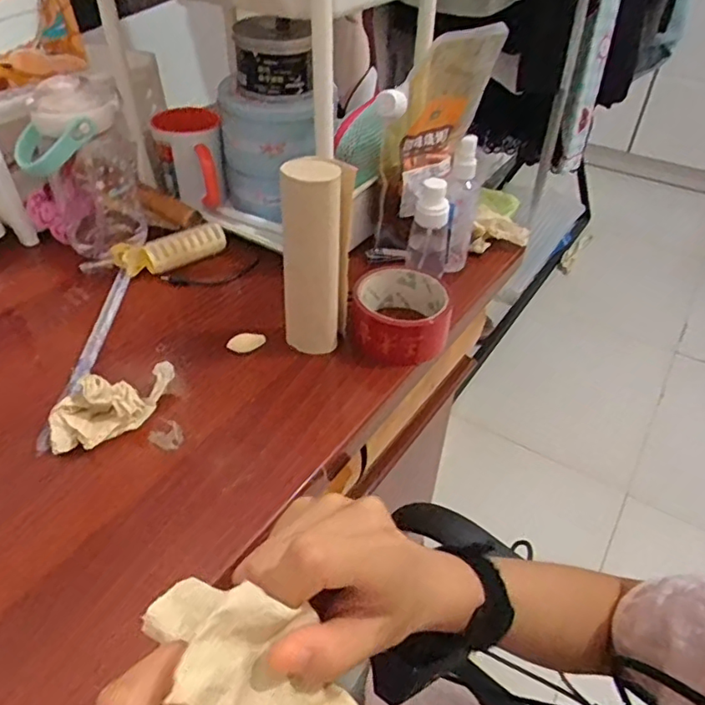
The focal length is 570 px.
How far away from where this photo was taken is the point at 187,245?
0.59 meters

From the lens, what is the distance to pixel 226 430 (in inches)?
17.66

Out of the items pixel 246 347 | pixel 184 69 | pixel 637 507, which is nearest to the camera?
pixel 246 347

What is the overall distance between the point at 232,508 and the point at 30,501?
13.7 cm

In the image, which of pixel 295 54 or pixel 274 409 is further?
pixel 295 54

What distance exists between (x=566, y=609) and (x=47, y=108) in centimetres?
58.8

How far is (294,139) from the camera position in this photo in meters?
0.60

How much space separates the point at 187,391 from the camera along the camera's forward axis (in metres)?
0.47

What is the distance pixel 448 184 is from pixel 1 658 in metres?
0.50

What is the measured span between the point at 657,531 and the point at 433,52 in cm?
118.2

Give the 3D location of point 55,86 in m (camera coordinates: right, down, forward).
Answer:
(-0.274, -0.245, 0.524)

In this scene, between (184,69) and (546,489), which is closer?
(184,69)

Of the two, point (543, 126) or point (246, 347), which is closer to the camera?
point (246, 347)

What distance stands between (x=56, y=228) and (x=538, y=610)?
582 mm

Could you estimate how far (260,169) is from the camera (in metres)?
0.64

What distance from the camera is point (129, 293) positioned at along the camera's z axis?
0.55 metres

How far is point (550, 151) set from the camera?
53.82 inches

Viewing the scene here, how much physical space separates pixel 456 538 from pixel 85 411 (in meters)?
0.34

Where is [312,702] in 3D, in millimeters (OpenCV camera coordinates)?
(-14, 124, 201)

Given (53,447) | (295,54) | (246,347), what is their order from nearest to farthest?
(53,447) → (246,347) → (295,54)

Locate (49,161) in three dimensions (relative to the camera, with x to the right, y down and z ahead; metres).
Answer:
(-0.283, -0.178, 0.532)

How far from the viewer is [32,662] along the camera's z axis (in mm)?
333

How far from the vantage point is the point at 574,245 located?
6.639ft
